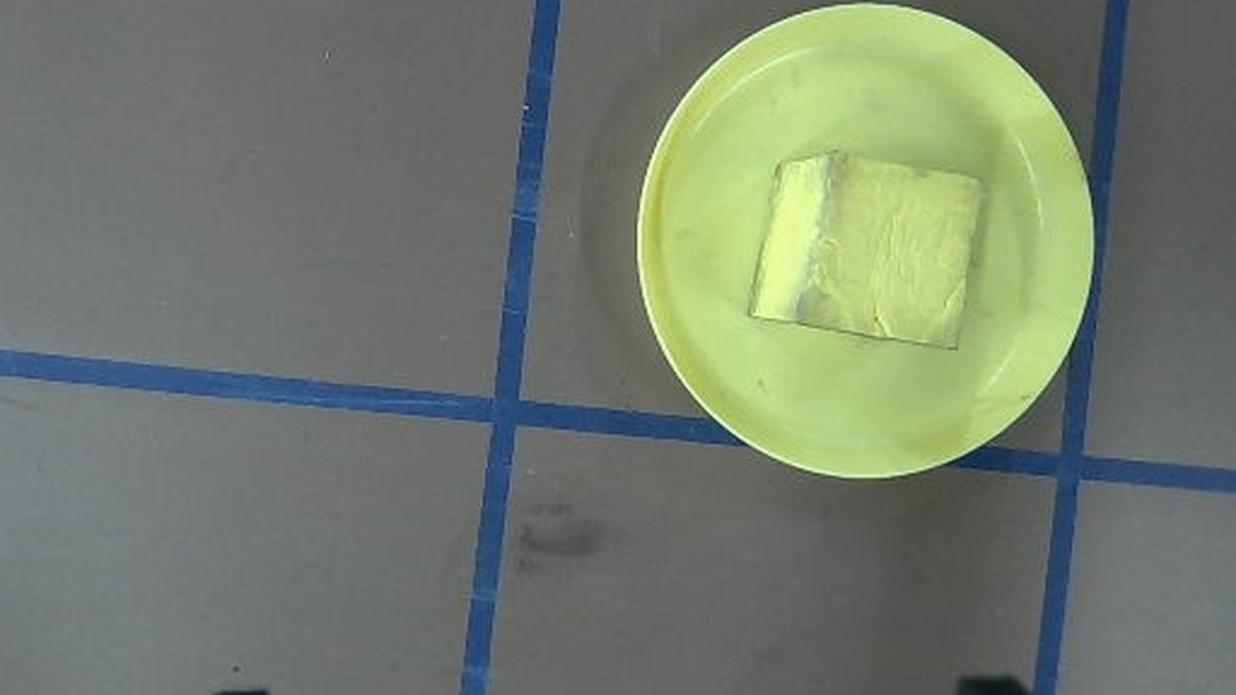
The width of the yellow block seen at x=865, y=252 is 76 millimeters.
